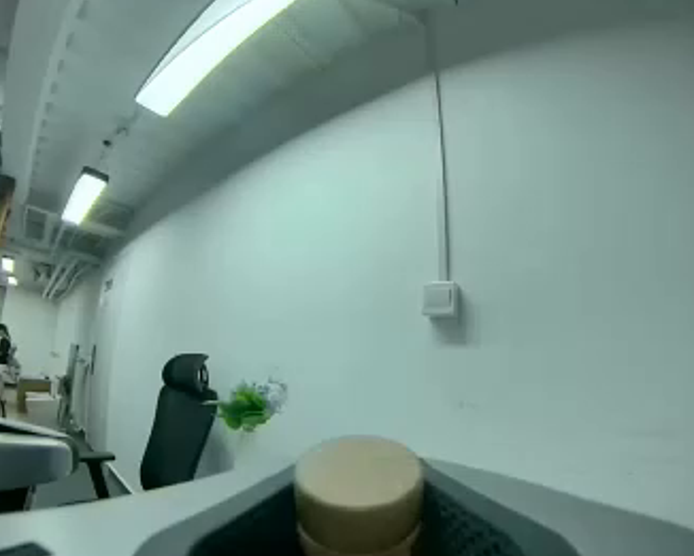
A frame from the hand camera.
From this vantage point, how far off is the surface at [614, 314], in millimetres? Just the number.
559
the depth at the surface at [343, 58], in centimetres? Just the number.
150.3
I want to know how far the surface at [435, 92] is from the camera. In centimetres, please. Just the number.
105.2
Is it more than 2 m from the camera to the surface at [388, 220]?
nope
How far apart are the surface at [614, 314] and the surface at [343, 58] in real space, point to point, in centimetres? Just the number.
163.8
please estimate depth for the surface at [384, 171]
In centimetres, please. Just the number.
109.6
